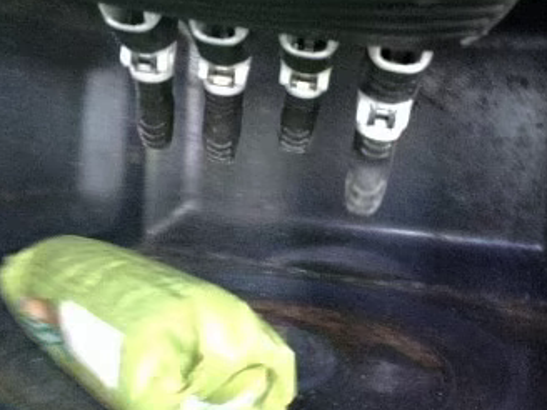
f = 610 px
Estimate the camera's range to the packet at [150, 339]. I need it in cm.
18.0

Let me check the distance from the spot at pixel [179, 229] to the packet at [150, 339]. I need it in cm.
26.5

Which is further into the scene, the spot at pixel [42, 212] or the spot at pixel [179, 229]?
spot at pixel [179, 229]

Nearer to camera: the spot at pixel [4, 309], or the spot at pixel [421, 279]?
spot at pixel [4, 309]

